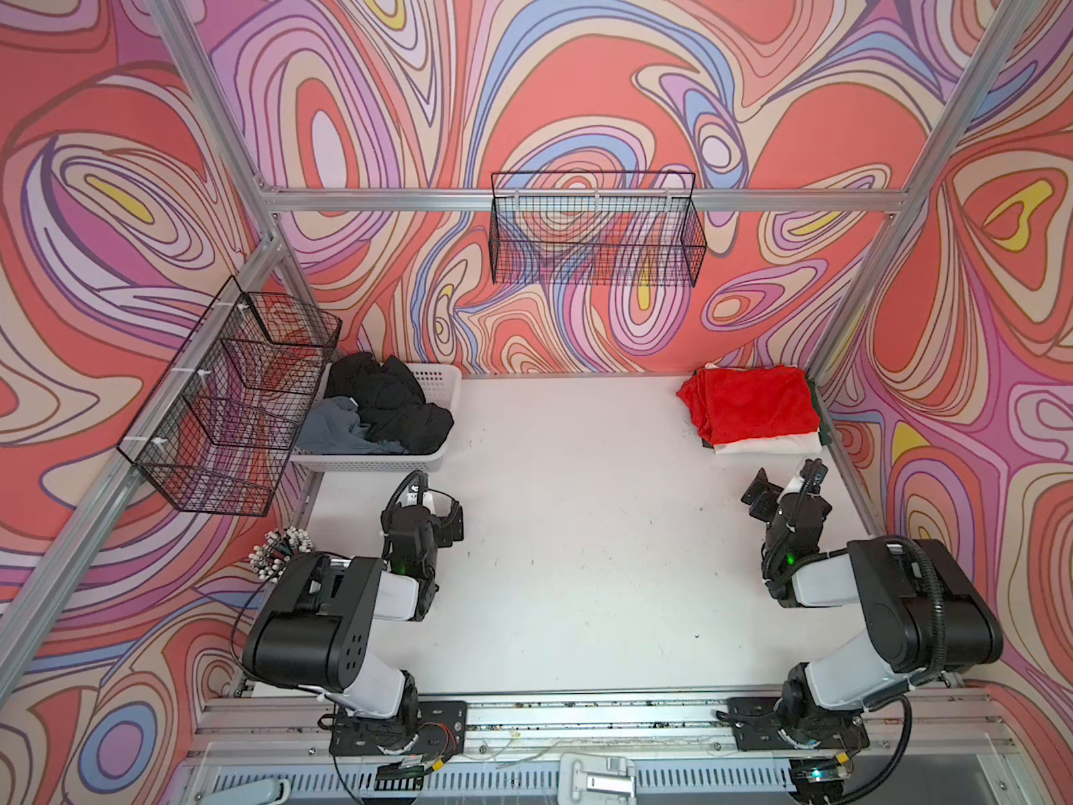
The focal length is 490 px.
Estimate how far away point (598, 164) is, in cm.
91.6
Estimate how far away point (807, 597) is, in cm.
67.2
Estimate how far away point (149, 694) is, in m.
0.668
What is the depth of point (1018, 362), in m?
0.716
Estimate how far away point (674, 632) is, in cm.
84.9
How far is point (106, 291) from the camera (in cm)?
61.9
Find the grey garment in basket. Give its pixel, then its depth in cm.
(333, 426), 101.4 cm
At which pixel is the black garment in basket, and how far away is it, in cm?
(389, 399), 106.8 cm
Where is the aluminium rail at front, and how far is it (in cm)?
(231, 732), 75.5 cm
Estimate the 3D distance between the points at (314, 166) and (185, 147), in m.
0.191
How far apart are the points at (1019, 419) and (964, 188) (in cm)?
40.7
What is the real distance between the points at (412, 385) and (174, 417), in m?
0.503
